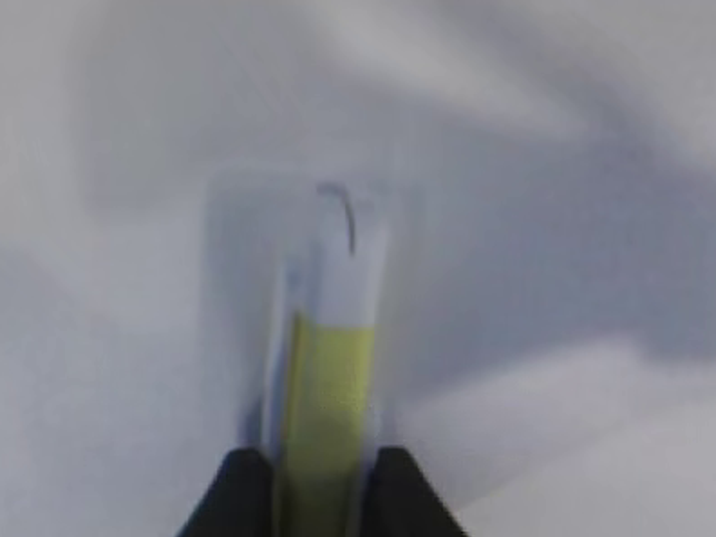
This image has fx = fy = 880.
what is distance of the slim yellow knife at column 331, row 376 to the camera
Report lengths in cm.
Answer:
Roughly 11.3 cm.
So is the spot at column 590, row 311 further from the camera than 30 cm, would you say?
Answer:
No.
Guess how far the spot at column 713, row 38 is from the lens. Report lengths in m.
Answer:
Roughly 0.104 m.
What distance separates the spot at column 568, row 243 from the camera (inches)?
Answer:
Roughly 4.4 in.
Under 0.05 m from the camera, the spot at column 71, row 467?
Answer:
No.
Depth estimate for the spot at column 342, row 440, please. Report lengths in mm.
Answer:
Roughly 116 mm.
